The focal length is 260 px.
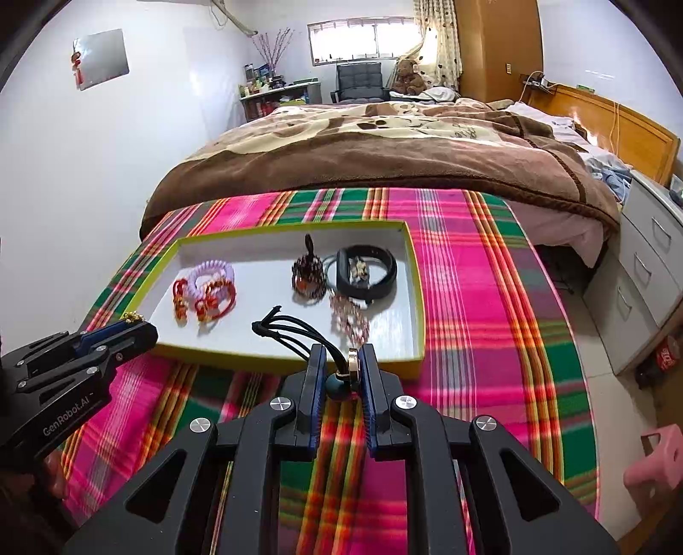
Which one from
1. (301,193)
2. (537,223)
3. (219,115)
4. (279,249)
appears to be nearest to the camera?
(279,249)

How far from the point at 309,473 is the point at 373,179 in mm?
636

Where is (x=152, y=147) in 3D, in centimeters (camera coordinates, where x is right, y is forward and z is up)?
(-123.0, 121.5, 91.5)

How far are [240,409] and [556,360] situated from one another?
0.813 feet

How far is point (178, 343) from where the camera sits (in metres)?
0.21

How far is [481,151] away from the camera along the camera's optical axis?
632mm

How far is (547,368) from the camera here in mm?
150

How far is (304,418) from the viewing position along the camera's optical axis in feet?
0.24

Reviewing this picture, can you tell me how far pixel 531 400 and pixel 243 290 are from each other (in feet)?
0.88

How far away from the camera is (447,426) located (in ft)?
0.23

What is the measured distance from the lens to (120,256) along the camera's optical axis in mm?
1131

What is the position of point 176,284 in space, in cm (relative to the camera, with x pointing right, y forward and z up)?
(-17.5, 24.4, 0.3)

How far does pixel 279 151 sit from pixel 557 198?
836mm

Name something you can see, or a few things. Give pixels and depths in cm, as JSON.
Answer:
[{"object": "black corded pendant", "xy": [342, 380], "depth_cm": 10.9}, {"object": "dark chair", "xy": [359, 81], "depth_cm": 203.6}]

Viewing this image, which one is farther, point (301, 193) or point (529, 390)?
point (301, 193)

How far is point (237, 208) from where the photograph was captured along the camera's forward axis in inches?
15.28

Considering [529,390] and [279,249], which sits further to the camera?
[279,249]

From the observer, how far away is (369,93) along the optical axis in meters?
2.02
